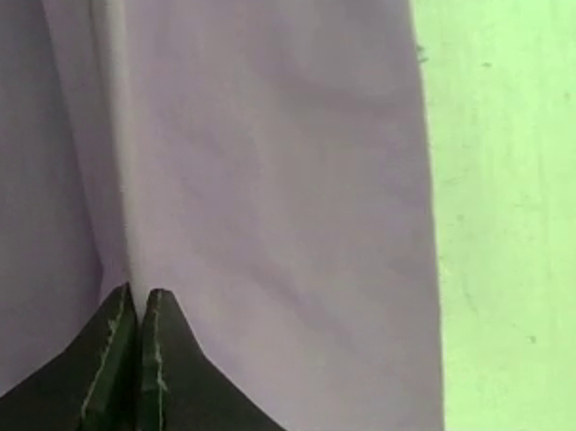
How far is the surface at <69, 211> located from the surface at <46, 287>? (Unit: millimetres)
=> About 27 mm, straight-line.
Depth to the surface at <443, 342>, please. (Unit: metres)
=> Close to 0.309 m.
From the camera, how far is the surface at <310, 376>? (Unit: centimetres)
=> About 28.8 cm from the camera.
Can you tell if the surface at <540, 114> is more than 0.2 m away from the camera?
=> yes
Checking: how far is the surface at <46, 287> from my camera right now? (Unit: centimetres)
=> Maybe 23.8 cm.
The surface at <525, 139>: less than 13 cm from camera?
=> no
